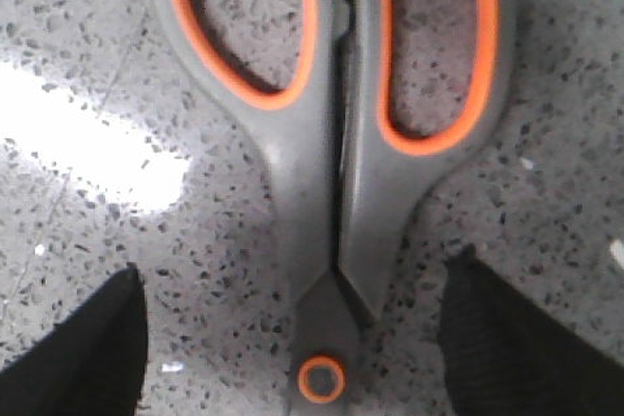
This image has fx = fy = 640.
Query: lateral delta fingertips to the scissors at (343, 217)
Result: From here, 1.0 centimetres to the right.
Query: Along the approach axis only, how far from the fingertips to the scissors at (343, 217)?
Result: About 2.6 centimetres along the axis.
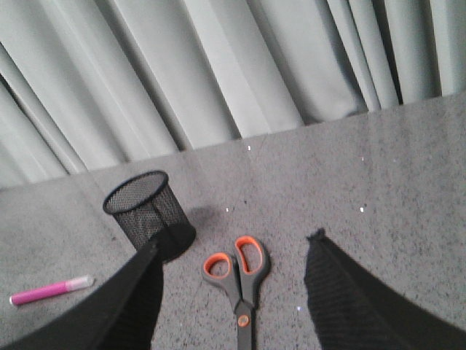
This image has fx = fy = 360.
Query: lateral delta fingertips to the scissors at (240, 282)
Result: From here, 0.8 centimetres to the right.
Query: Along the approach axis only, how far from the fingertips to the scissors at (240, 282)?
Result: About 21.2 centimetres along the axis.
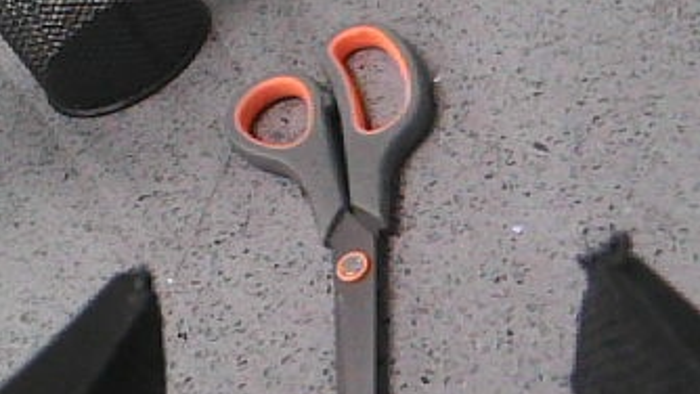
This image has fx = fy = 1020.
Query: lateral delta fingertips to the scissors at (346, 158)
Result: From here, 0.7 centimetres to the left.
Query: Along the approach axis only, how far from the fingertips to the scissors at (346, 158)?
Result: About 22.2 centimetres along the axis.
